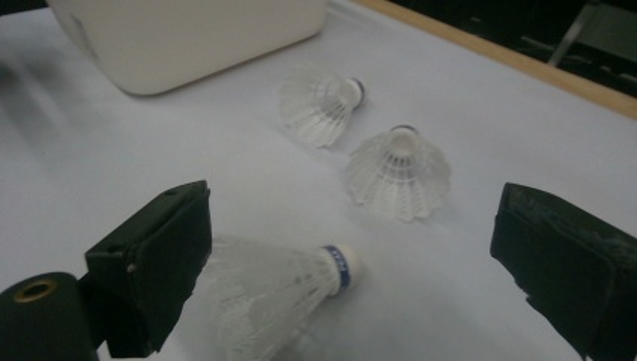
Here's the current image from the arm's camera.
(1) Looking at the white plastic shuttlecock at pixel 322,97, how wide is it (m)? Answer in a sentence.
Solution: That'd be about 0.060 meters.
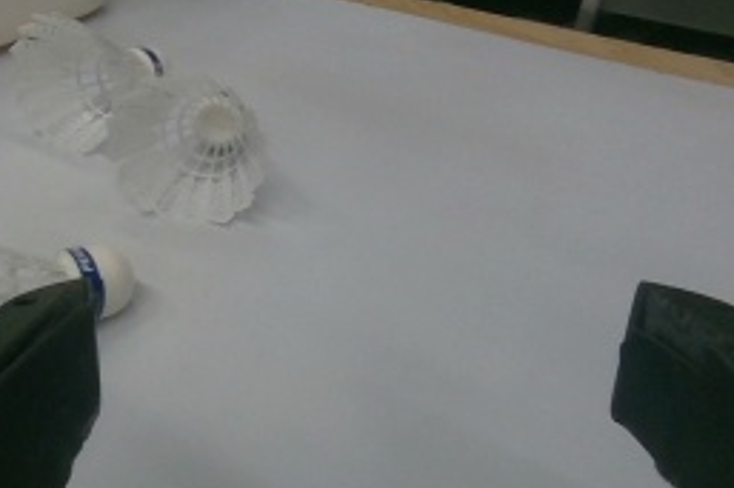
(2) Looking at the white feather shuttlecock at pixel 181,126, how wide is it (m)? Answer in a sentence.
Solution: That'd be about 0.063 meters.
